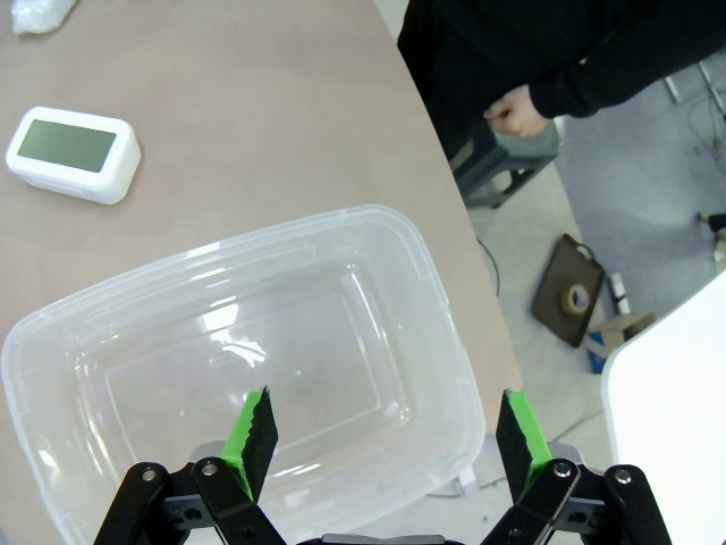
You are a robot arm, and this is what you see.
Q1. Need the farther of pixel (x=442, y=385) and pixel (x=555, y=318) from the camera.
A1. That's pixel (x=555, y=318).

